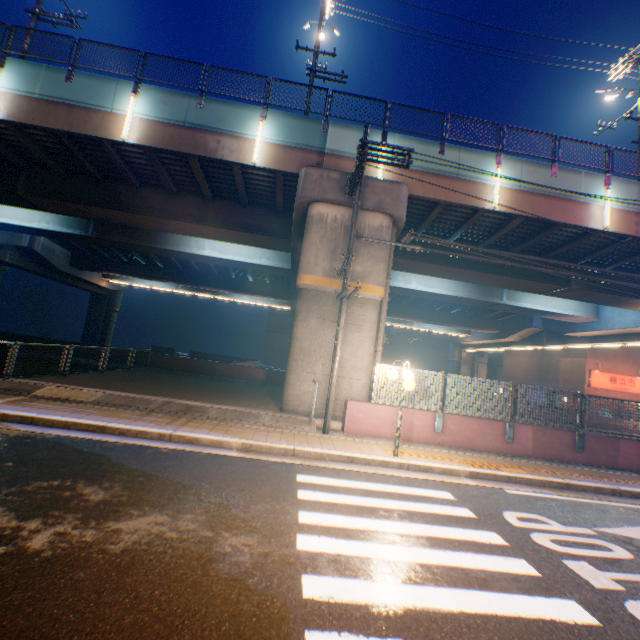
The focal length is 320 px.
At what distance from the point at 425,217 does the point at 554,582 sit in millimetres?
14045

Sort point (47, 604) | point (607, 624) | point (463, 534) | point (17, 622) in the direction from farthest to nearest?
point (463, 534) → point (607, 624) → point (47, 604) → point (17, 622)

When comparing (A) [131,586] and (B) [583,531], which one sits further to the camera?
(B) [583,531]

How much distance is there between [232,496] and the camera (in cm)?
506

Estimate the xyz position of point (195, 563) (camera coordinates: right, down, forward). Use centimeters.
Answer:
(-132, 259, 340)

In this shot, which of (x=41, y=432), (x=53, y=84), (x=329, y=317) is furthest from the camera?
(x=53, y=84)

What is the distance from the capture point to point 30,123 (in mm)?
12133

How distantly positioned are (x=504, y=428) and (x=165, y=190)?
693 inches

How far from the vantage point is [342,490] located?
19.5 ft

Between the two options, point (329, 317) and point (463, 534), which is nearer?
point (463, 534)

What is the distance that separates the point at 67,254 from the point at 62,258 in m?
0.73

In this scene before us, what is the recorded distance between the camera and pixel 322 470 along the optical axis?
687 cm

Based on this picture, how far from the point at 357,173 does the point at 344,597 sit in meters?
10.3

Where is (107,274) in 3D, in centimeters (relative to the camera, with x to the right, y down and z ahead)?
(-2418, -518, 3641)

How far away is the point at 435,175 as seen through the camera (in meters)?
13.4

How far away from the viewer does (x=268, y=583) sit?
326 cm

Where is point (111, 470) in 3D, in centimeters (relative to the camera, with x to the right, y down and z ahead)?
(-350, 253, 538)

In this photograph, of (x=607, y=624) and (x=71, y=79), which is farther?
(x=71, y=79)

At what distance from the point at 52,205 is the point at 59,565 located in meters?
18.7

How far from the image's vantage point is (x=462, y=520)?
17.7ft

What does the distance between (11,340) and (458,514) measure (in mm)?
24935

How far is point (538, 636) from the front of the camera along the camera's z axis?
3072mm

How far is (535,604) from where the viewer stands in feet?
11.6
